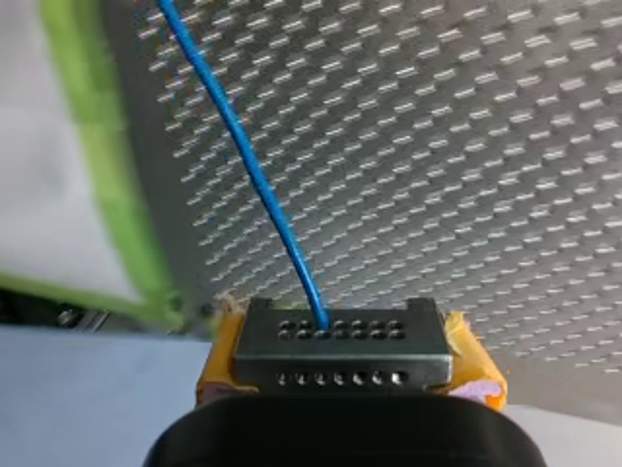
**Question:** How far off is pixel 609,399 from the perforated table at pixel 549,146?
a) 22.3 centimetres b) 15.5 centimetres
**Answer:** a) 22.3 centimetres

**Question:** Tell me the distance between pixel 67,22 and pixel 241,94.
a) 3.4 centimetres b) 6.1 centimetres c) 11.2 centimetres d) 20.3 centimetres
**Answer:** c) 11.2 centimetres

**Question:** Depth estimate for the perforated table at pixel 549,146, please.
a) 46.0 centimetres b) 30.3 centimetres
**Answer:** b) 30.3 centimetres

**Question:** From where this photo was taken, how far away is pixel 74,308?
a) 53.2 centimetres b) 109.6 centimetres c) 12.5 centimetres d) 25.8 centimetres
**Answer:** b) 109.6 centimetres

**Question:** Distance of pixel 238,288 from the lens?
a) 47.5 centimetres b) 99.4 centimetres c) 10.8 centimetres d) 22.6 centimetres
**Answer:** a) 47.5 centimetres

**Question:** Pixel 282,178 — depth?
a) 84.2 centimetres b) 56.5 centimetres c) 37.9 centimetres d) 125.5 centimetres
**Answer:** c) 37.9 centimetres

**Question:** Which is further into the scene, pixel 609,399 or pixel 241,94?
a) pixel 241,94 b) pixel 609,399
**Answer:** b) pixel 609,399

